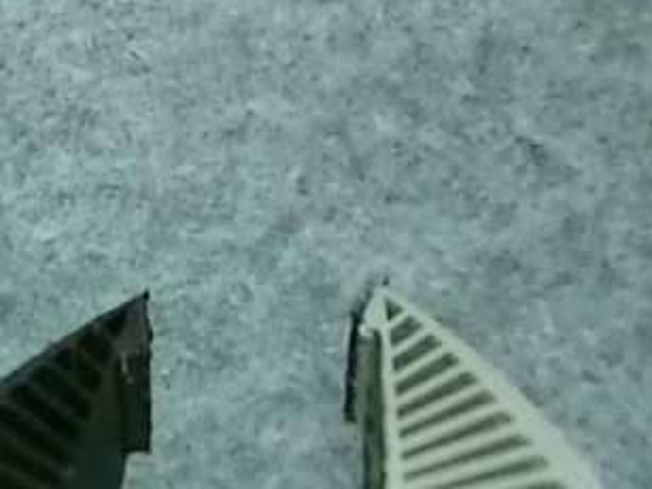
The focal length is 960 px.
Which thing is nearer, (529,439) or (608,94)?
(529,439)

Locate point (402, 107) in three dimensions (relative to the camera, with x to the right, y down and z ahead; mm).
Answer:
(10, -19, 133)

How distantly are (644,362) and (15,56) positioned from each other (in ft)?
0.312

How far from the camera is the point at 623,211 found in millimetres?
134

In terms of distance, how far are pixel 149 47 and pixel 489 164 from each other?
50 mm

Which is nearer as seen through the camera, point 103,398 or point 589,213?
point 103,398

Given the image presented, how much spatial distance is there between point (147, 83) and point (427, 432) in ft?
0.206

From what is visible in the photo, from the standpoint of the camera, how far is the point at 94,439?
103 millimetres

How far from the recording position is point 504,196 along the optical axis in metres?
0.133

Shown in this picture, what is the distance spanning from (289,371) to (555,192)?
43 millimetres

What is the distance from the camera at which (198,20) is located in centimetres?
13.3

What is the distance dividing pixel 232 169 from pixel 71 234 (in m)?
0.025

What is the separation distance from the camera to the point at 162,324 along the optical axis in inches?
5.20

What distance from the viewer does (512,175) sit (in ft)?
0.438

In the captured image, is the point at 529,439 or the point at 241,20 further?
the point at 241,20

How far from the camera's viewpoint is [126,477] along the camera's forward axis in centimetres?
13.0

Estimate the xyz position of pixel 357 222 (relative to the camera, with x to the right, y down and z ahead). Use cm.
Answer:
(0.4, -0.3, 13.3)

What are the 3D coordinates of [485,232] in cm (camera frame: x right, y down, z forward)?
(2.1, -0.2, 13.3)

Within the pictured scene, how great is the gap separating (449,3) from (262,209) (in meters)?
0.038

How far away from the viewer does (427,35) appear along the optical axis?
5.27 inches

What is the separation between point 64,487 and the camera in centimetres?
9.1
